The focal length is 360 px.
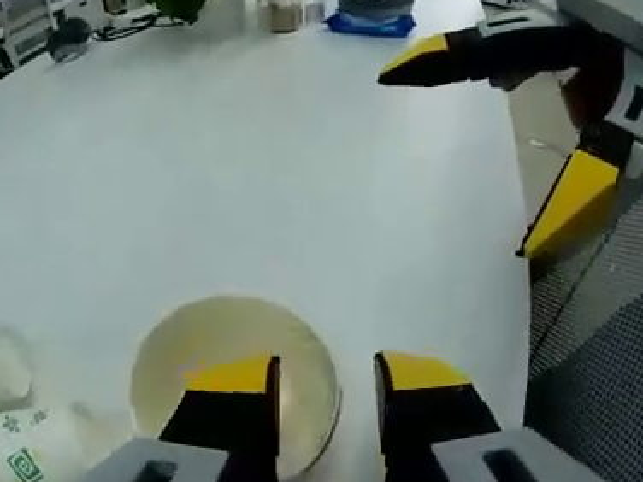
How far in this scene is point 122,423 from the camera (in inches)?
6.99

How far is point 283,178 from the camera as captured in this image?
0.326 m

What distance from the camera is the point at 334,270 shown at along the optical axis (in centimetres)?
25.7

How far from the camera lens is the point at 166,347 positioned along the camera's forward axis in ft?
0.402

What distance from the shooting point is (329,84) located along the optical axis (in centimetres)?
45.9

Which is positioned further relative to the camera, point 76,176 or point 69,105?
point 69,105

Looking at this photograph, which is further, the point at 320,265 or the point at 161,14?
the point at 161,14

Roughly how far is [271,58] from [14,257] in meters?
0.475

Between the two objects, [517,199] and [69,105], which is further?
[69,105]

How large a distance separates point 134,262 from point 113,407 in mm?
120

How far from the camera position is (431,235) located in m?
0.277

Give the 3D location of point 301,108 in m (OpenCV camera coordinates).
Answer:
(-0.024, -0.158, 0.413)

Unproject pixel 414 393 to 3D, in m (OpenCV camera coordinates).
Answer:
(0.024, 0.041, 0.087)

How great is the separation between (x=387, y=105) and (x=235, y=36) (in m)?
0.410

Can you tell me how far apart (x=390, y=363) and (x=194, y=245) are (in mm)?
210

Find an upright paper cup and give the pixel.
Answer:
(19,464)

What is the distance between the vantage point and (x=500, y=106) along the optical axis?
1.376ft

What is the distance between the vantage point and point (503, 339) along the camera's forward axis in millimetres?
214

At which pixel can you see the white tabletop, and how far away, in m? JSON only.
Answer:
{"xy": [195, 152], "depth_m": 0.357}
